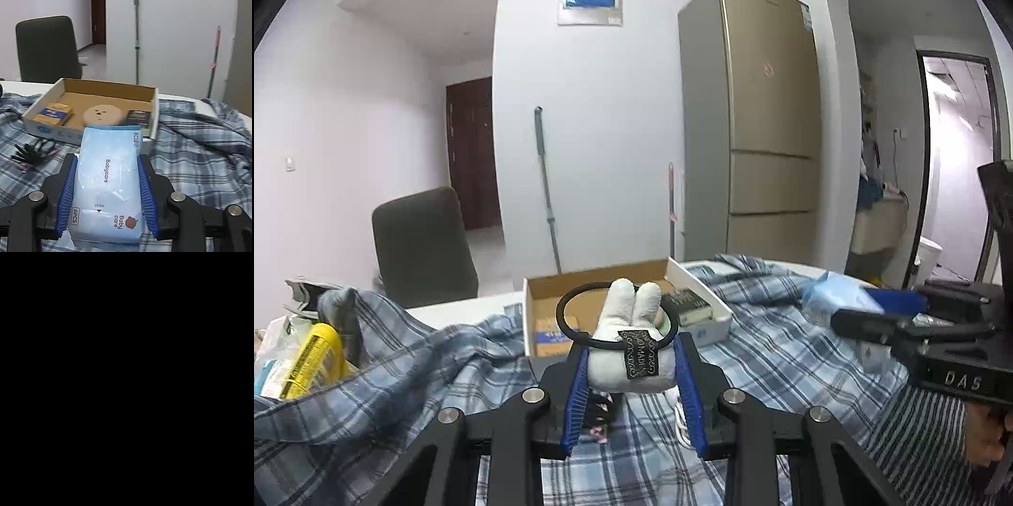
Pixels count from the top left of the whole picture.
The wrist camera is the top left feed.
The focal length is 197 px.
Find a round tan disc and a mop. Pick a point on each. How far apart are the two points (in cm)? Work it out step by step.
Round tan disc: at (103, 114), depth ≈ 39.3 cm
Mop: at (137, 30), depth ≈ 133.0 cm
Offset across the image ≈ 63.1 cm
Depth offset = 133.0 - 39.3 = 93.7 cm
Straight-line distance = sqrt(offset across the image^2 + depth offset^2) = sqrt(63.1^2 + 93.7^2) = 113.0 cm
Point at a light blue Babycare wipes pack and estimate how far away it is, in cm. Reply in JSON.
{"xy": [108, 183], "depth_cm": 10.4}
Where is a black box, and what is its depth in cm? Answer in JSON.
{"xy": [138, 117], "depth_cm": 35.9}
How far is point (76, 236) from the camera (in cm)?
9.0
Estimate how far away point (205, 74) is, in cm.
131.0
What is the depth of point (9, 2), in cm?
187.2
